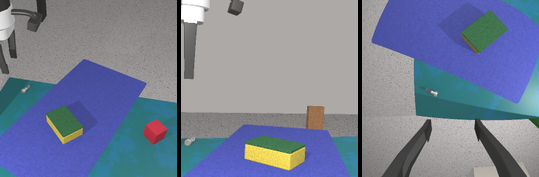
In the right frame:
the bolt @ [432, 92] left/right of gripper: left
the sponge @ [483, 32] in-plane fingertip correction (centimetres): 7.6 to the right and 16.9 up
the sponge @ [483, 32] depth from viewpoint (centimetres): 23.4
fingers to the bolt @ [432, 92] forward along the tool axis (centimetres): 15.5
